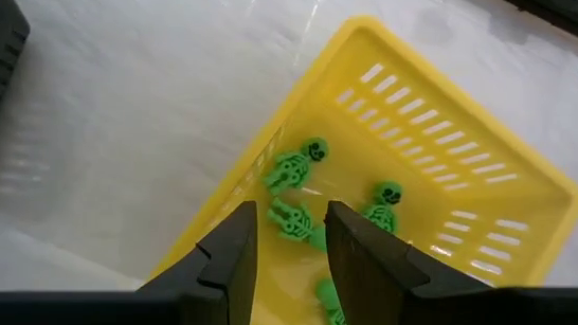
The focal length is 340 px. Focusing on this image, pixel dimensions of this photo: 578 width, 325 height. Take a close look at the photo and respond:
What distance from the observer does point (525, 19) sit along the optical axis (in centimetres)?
20.2

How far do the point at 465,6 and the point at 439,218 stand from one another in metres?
0.119

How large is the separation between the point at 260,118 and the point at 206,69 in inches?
1.42

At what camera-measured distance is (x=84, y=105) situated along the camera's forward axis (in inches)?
6.19

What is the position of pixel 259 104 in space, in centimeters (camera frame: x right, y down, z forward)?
(-1.5, -2.9, 17.2)

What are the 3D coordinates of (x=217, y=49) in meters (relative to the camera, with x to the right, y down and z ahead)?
(-0.036, -0.057, 0.170)

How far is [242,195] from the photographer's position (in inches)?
6.36

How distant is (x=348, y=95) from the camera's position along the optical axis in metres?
0.160

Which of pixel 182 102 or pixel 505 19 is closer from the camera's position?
pixel 182 102

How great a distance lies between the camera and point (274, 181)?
160 millimetres

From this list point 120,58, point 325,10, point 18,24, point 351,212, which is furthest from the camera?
point 325,10

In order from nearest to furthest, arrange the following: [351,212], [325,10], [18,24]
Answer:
1. [351,212]
2. [18,24]
3. [325,10]

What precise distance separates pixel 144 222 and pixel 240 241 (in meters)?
0.101

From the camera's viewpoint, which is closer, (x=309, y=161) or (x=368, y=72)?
(x=368, y=72)

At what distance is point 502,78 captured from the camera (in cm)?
19.8

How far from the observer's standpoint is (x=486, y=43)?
0.197 meters

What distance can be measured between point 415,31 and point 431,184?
0.273 feet

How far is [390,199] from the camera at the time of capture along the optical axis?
168mm

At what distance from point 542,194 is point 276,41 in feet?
0.439

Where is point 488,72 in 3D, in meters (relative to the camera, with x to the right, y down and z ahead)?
(0.110, -0.050, 0.196)

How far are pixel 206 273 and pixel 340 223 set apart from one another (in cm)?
4.1

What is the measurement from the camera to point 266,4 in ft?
0.578

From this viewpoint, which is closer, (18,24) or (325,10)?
(18,24)
